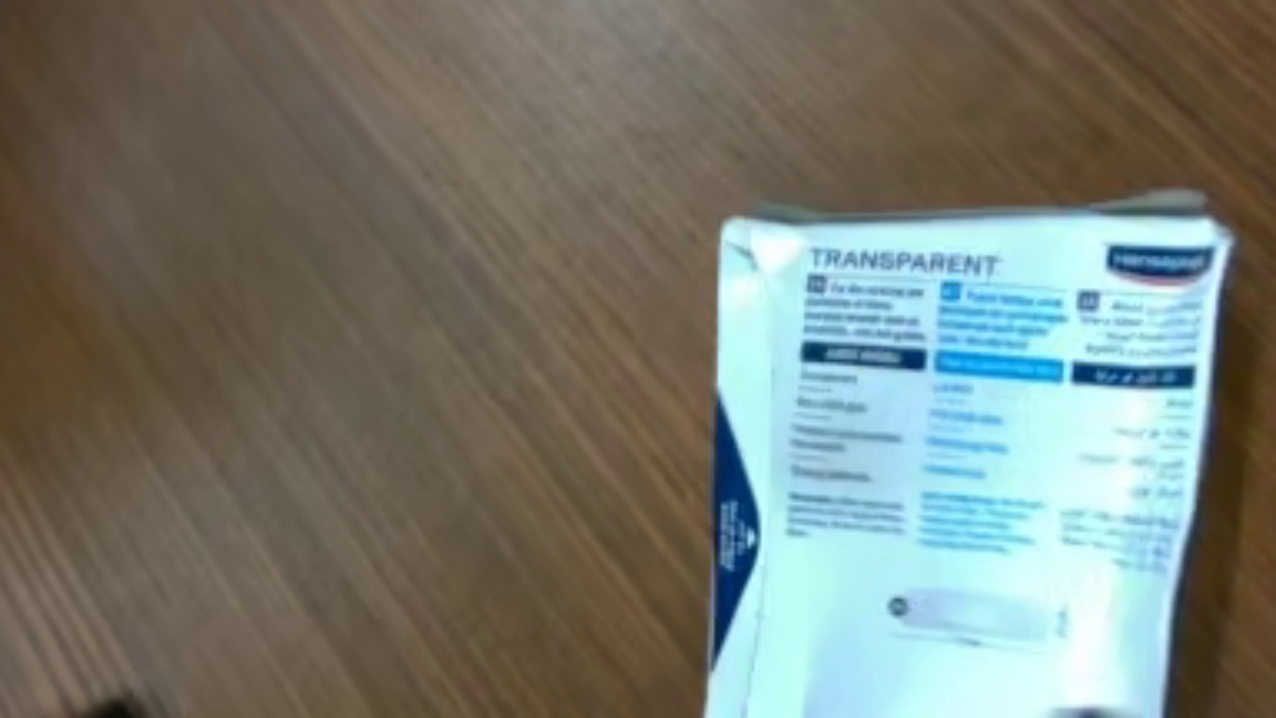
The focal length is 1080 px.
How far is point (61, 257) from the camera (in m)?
0.265
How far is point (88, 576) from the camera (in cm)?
25.6
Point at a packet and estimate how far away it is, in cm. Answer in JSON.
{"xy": [961, 566], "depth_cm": 16.8}
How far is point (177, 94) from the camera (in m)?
0.258
